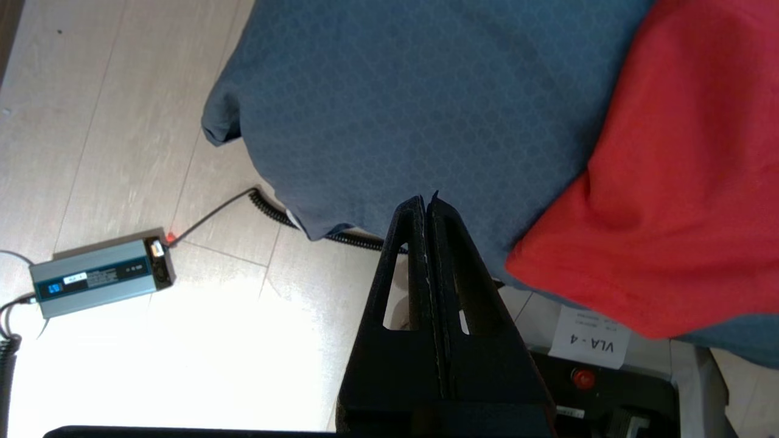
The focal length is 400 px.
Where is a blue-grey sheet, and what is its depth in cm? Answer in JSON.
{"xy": [396, 99], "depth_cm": 19.8}
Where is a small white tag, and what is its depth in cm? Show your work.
Pixel: (591, 341)
Endpoints: (555, 330), (627, 345)
Apparent size = √((627 - 555)² + (345 - 330)²) = 74 px
Physical size ≈ 10.1 cm
Depth = focal length × physical size / apparent size = 400 × 10.1 / 74 = 54.6 cm
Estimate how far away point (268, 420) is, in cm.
80.3
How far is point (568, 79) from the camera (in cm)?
18.7
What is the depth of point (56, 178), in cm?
77.2
